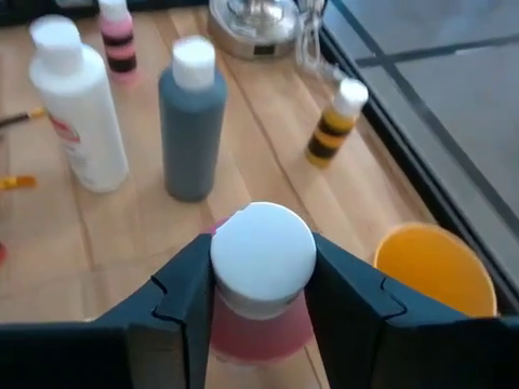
Counting pixel rows from the top of the image, which of the pink bottle at <111, 30> or the orange cup has the lower row index? -> the pink bottle
The gripper is over the orange cup and must go to the white cap at <263, 242>. Which way across the image should it move, right or left? -> left
To drag a cursor across this photo from the orange cup to the white cap at <263, 242>, which way would you move the mouse, left or right? -> left
